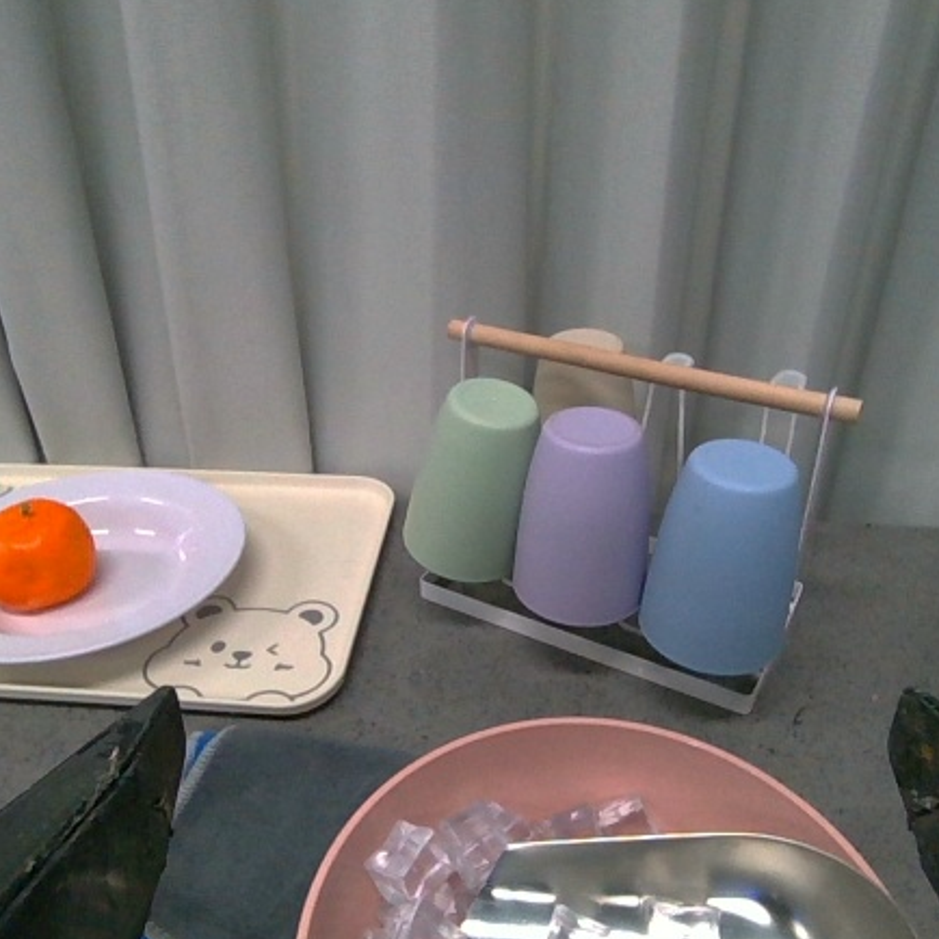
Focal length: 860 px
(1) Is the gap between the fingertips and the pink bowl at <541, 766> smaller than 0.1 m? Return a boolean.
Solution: false
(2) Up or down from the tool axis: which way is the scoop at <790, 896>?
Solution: down
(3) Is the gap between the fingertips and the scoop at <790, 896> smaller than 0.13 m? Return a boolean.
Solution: false
